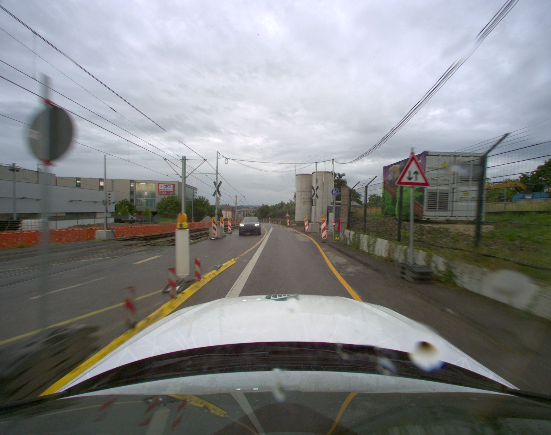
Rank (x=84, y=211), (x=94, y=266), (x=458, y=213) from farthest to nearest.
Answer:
(x=84, y=211)
(x=458, y=213)
(x=94, y=266)

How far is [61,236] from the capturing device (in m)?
14.8

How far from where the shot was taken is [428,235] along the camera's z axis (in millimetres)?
6578

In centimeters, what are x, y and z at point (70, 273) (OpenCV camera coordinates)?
(-589, 158, 582)

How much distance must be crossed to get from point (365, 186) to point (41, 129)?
30.4ft

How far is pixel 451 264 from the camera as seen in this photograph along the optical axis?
435 cm

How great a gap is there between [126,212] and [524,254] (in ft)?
230

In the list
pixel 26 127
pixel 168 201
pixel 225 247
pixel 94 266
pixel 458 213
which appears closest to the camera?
pixel 26 127

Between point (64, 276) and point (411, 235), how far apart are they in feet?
32.0

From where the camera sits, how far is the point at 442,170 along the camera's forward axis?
7895 mm

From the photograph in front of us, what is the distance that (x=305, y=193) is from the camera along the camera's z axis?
116 feet

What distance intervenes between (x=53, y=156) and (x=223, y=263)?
16.9ft

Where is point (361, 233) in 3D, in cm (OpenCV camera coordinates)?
(358, 73, 893)

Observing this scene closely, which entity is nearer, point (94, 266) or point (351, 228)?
point (94, 266)

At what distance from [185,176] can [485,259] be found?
21.0 metres

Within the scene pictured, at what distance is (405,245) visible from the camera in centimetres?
592

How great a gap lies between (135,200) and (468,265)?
304ft

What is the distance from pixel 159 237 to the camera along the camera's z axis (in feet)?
57.1

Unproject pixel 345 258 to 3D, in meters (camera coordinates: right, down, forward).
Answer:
(2.39, 1.50, 7.40)

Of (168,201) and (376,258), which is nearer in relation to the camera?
(376,258)

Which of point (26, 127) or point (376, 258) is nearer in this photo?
point (26, 127)

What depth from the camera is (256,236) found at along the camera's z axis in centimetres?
1596

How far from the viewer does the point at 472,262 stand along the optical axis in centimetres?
399
